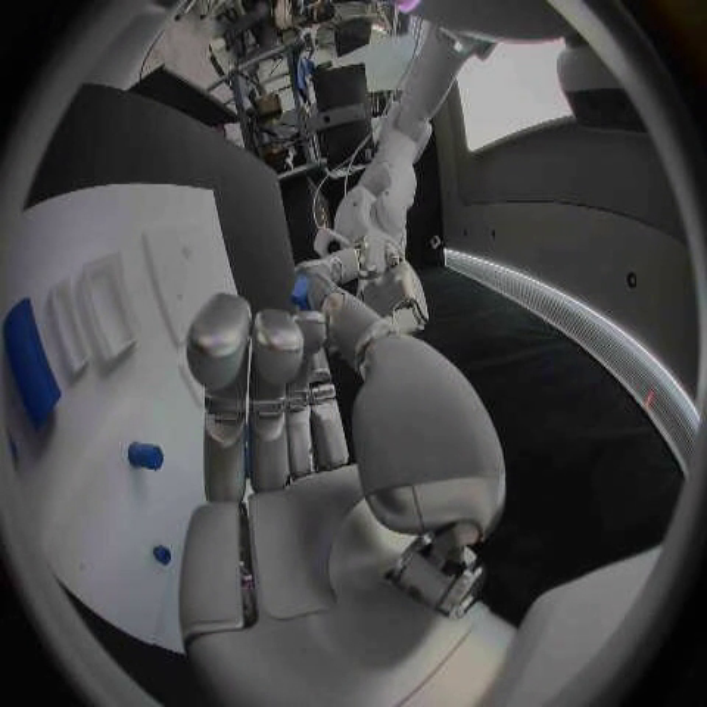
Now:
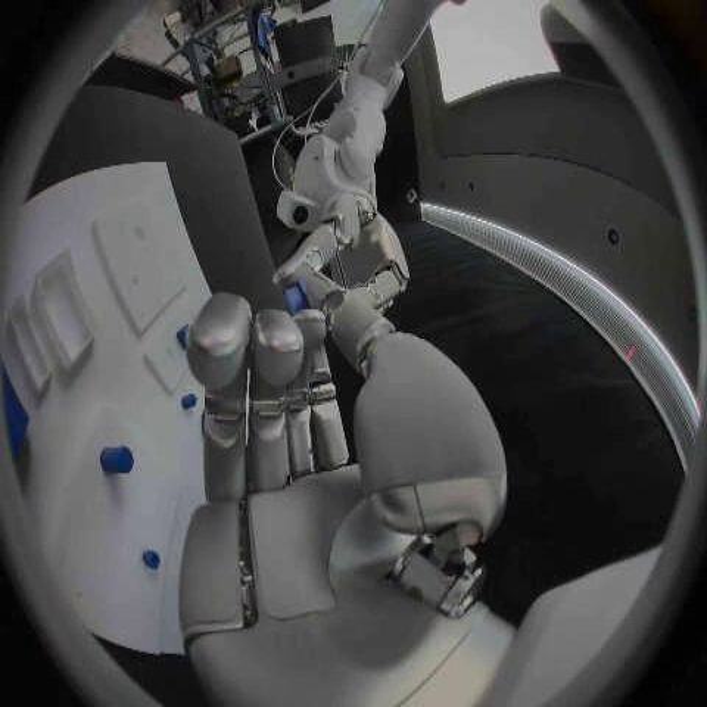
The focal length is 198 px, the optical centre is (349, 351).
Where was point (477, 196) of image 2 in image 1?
[499, 243]
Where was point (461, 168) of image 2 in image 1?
[483, 215]
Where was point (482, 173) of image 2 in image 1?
[503, 220]
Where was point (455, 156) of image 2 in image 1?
[478, 203]
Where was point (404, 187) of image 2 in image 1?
[429, 235]
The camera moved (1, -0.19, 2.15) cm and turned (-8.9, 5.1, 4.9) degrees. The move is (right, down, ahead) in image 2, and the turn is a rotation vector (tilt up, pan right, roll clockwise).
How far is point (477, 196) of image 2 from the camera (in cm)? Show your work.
Match in image 1: (499, 243)
Lens distortion: too large to triangulate
Depth ≈ 136.2 cm
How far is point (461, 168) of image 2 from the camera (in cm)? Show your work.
Match in image 1: (483, 215)
Lens distortion: too large to triangulate
Depth ≈ 137.6 cm
